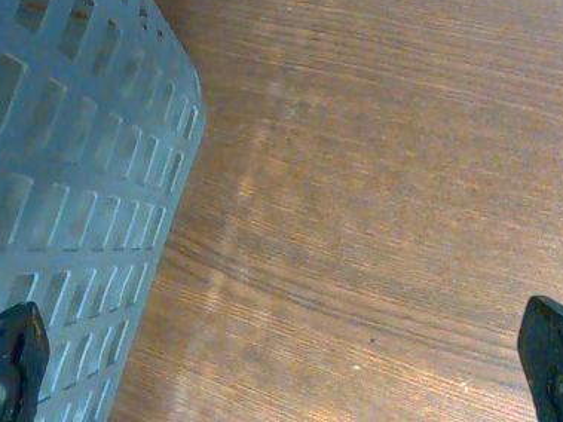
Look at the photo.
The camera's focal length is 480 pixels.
In the tool frame, what is the left/right and up/down move toward the grey slotted basket near (6, 100)? Use a full sentence.
In the plane perpendicular to the gripper's axis, the tool must move to align with the grey slotted basket near (6, 100) by 9.1 cm to the left and 1.9 cm up.

Going 19 cm along the direction the fingers point: short of the grey slotted basket near (6, 100) still? Yes or no?
No

